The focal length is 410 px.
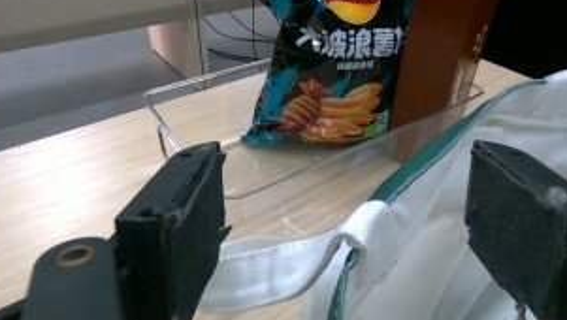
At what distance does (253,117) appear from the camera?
0.409 m

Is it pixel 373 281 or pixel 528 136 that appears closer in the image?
pixel 373 281

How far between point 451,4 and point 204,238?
0.896 ft

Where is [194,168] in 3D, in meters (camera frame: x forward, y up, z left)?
(0.087, -0.002, 0.018)

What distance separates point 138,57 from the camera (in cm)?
201.2

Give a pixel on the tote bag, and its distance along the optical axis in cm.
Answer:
(443, 224), 31.1 cm

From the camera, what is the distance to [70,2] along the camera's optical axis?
1.319 metres

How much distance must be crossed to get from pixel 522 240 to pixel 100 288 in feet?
0.240

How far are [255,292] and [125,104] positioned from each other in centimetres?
163.2

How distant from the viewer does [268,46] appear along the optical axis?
2138 mm

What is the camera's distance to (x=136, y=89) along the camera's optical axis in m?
1.768

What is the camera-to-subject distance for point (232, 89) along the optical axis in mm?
494

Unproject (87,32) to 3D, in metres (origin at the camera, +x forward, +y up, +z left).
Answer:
(1.397, 0.426, 0.652)

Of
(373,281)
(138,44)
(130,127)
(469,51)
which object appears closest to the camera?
(373,281)

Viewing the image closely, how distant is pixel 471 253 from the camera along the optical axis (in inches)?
10.94

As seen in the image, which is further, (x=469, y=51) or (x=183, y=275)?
(x=469, y=51)

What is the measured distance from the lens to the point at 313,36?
0.317 m

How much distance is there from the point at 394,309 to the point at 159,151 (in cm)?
26.2
